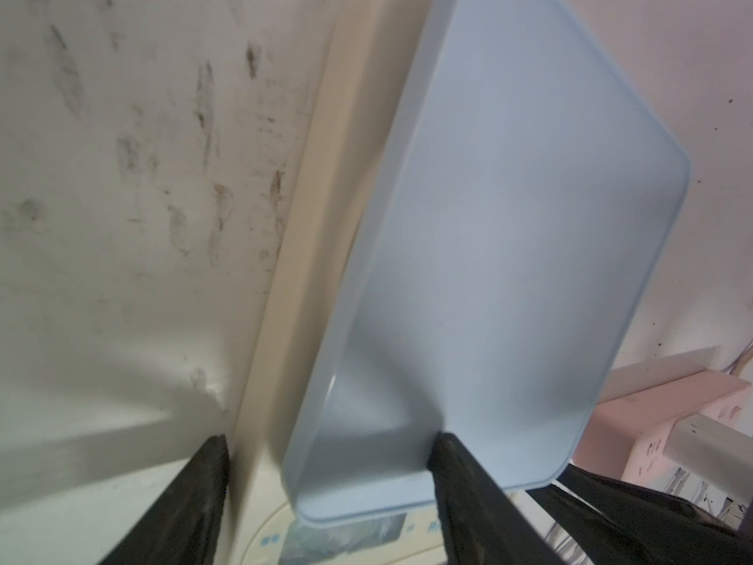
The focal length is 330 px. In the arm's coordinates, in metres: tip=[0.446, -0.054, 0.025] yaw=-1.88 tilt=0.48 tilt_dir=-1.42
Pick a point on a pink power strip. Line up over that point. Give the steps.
Pink power strip: at (620, 448)
Where the gripper would land: (333, 452)
Error right in the image ≈ 0.184 m
Error up in the image ≈ -0.073 m
Image right, in the arm's axes = (cos(yaw), sin(yaw)) = (cos(-1.88), sin(-1.88)) = (-0.304, -0.953)
Image up, in the arm's axes = (-sin(yaw), cos(yaw)) = (0.953, -0.304)
Move = error right × image right + error up × image up = 0.184 × (-0.304, -0.953) + (-0.073) × (0.953, -0.304) = (-0.126, -0.153) m
Goal = tip + move = (0.446, -0.054) + (-0.126, -0.153) = (0.320, -0.207) m
Distance to move = √((-0.126)² + (-0.153)²) = 0.198 m
Lined up to begin with (within 0.02 m)? 0.198 ≥ 0.02, so no
